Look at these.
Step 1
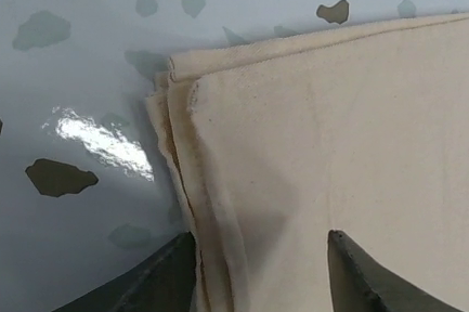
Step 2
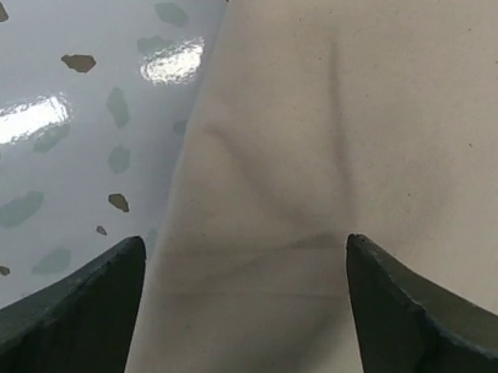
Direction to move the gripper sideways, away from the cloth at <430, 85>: left.
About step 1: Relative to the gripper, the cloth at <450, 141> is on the right.
